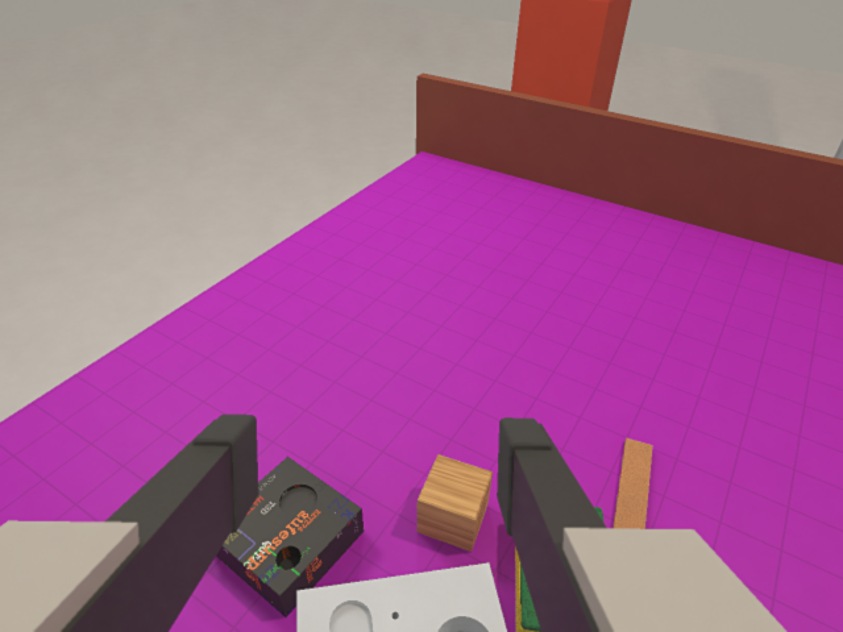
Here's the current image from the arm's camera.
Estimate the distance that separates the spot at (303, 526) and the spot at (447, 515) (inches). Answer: 4
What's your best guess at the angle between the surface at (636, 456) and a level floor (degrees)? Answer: 0
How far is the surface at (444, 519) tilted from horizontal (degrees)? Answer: 90
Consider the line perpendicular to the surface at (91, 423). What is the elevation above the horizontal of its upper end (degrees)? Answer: 90
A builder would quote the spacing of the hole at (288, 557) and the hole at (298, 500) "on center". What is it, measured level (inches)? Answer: 2
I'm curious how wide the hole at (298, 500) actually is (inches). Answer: 1
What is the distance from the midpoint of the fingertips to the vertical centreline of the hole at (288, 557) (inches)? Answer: 6
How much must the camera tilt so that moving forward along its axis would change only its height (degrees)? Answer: 51
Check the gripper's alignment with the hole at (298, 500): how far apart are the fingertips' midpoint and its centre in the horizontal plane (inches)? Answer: 7
